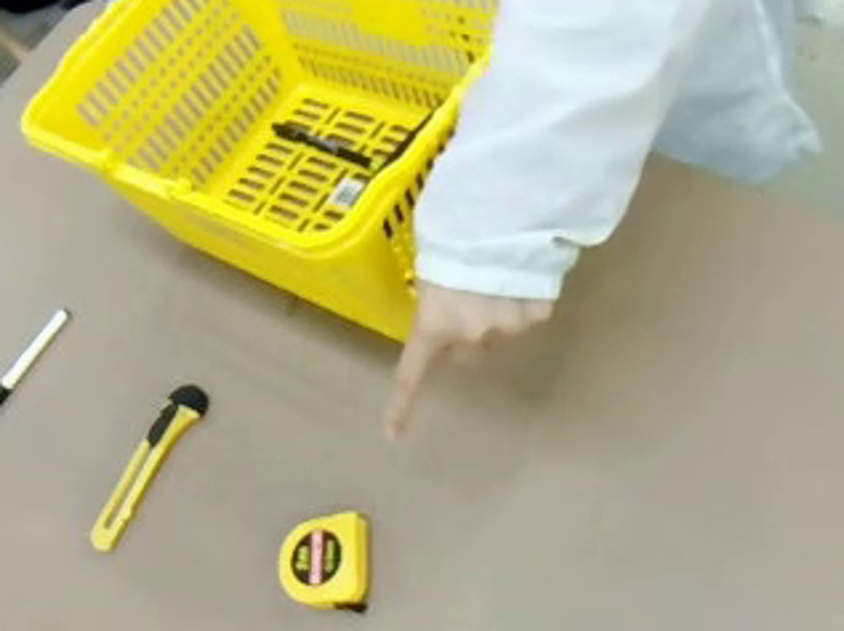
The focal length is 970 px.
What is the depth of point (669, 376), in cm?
63.6
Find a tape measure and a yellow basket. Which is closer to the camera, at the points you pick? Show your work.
Tape measure: pixel (326, 552), depth ≈ 62.5 cm
Yellow basket: pixel (291, 46), depth ≈ 80.1 cm
Compare the depths: 62.5 < 80.1
Closer to the camera: tape measure
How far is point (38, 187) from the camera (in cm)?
90.8
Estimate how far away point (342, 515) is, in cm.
63.3
